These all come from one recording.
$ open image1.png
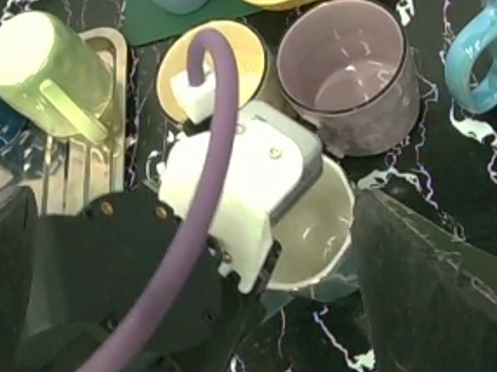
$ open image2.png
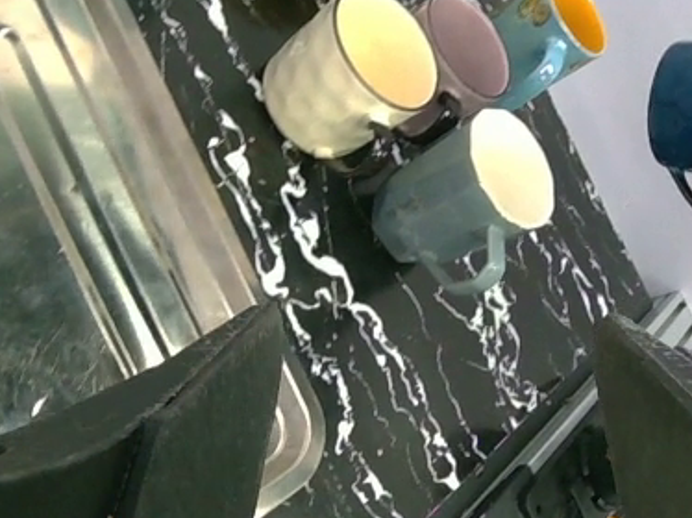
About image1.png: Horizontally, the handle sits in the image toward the left.
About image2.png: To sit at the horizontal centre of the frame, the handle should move left.
